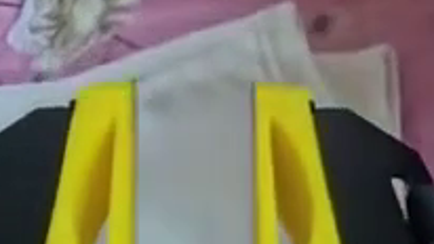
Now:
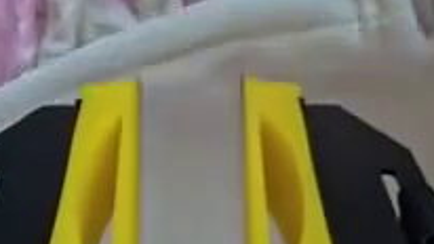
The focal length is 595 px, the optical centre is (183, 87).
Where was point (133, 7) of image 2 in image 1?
out of view
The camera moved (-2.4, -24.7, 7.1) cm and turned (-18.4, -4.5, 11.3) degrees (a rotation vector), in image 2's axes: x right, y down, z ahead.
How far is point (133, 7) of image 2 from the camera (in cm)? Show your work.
Match in image 1: out of view, so can't triangulate
Depth ≈ 40.6 cm
